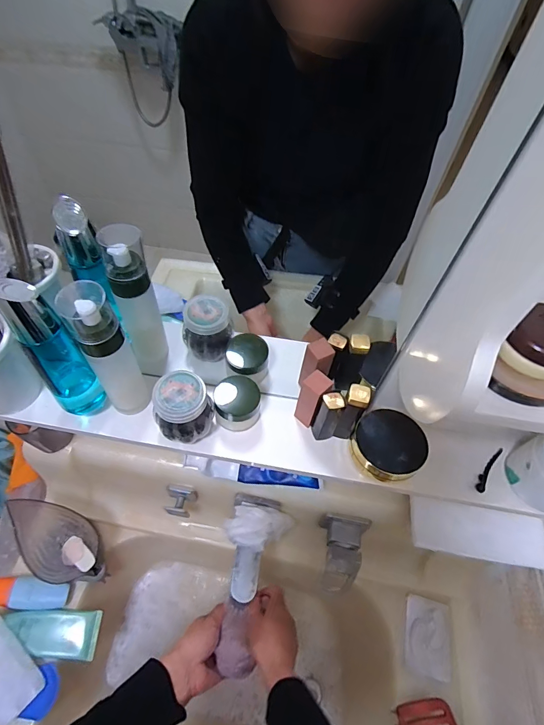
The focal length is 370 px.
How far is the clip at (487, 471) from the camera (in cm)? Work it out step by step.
Edge pixels: (500, 447), (480, 493)
Real size ≈ 5.3 cm
Apparent size = √((500 - 480)² + (493 - 447)²) = 50 px
Distance from the camera = focal length × real size / apparent size = 370 × 5.3 / 50 = 39.2 cm
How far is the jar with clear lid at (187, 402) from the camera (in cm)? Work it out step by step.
Edge pixels: (183, 369), (183, 443)
Real size ≈ 7.8 cm
Apparent size = 443 - 369 = 74 px
Distance from the camera = focal length × real size / apparent size = 370 × 7.8 / 74 = 39.0 cm
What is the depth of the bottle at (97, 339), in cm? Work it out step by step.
Edge pixels: (70, 283), (144, 409)
Real size ≈ 14.5 cm
Apparent size = √((144 - 70)² + (409 - 283)²) = 146 px
Distance from the camera = focal length × real size / apparent size = 370 × 14.5 / 146 = 36.7 cm
